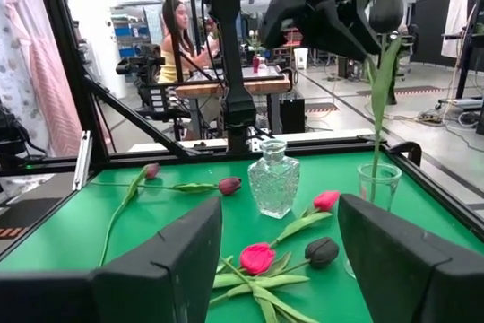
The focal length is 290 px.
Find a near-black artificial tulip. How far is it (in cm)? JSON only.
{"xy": [321, 251], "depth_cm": 37.5}
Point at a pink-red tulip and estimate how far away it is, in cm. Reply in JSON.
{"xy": [257, 255], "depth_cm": 39.2}
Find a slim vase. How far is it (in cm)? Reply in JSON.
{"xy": [378, 185], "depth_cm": 31.2}
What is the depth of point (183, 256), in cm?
6.5
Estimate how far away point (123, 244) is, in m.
0.461
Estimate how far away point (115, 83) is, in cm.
482.4
